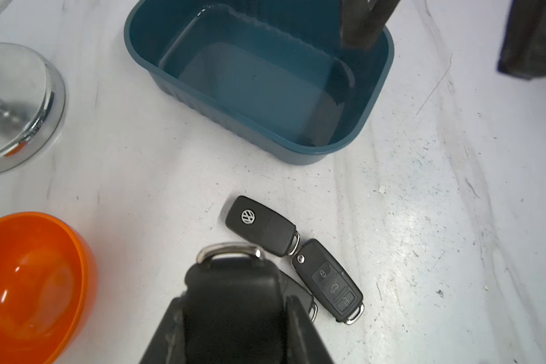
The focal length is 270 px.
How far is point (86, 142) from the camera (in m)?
0.285
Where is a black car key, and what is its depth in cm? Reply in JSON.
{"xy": [322, 274], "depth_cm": 22.8}
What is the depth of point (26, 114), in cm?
27.5
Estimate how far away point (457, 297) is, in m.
0.238
